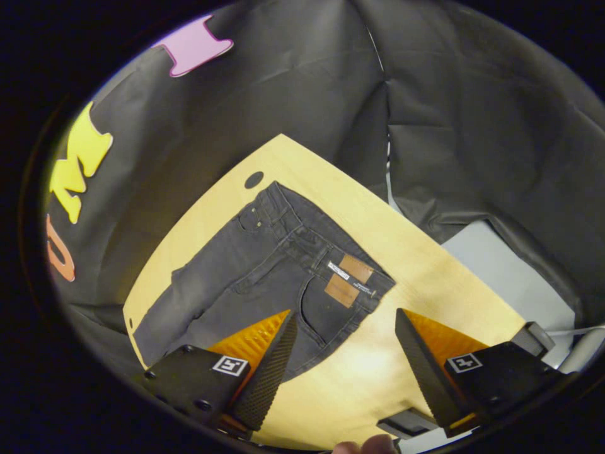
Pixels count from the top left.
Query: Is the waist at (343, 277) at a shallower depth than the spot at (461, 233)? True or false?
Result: true
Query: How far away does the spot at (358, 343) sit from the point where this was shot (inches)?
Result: approximately 7 inches
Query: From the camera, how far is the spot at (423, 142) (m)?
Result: approximately 0.57 meters
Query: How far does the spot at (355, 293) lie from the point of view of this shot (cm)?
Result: approximately 20 centimeters
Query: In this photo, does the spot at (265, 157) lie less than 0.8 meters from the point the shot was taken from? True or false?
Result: true
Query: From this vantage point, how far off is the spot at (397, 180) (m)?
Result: approximately 0.77 meters
